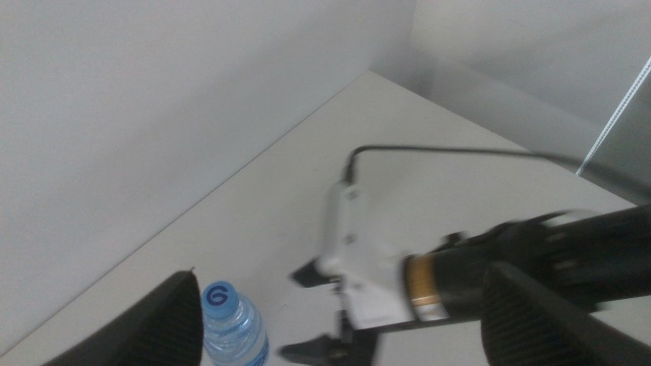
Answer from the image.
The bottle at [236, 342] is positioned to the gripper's left.
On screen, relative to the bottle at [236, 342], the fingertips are higher.
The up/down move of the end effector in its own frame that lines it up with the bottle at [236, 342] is 23.7 centimetres down.
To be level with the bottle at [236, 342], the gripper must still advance 25.9 centimetres.
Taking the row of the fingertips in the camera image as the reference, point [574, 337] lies below it.
